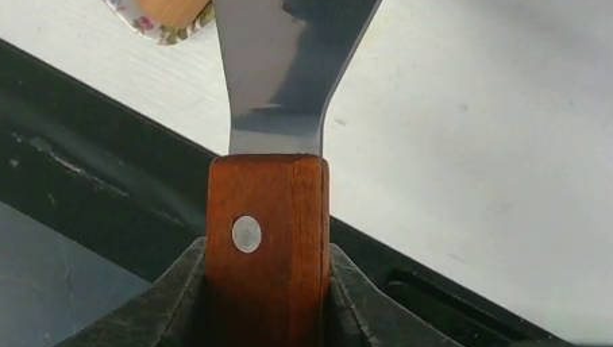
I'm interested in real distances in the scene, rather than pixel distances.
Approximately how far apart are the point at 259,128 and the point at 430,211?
0.19m

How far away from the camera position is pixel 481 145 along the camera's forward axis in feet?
0.88

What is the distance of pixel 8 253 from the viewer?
0.44m

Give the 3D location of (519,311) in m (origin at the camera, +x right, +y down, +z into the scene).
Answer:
(0.114, 0.074, 0.319)

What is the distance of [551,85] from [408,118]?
0.200ft

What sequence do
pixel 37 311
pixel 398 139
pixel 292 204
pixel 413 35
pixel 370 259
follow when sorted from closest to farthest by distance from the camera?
pixel 292 204
pixel 413 35
pixel 398 139
pixel 370 259
pixel 37 311

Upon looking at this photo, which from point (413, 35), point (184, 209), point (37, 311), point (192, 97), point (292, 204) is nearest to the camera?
point (292, 204)

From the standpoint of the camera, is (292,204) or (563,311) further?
(563,311)

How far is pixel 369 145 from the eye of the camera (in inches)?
11.25

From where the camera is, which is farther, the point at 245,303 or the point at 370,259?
the point at 370,259

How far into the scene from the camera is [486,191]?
0.922 ft

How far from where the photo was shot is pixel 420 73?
0.841ft

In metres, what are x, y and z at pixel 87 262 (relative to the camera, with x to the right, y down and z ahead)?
(-0.157, 0.064, 0.411)

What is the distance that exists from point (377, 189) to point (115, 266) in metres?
0.21

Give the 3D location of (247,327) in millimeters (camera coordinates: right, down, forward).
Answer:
(-11, 28, 107)

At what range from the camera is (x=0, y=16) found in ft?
1.01

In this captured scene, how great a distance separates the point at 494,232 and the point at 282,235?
0.696 feet

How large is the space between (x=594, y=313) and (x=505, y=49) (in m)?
0.15

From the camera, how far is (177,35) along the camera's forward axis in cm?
25.9

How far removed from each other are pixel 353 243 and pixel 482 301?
0.08 m

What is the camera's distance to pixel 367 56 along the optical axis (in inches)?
10.18

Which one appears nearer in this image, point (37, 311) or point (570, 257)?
point (570, 257)

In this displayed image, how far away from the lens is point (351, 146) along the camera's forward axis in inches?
11.39
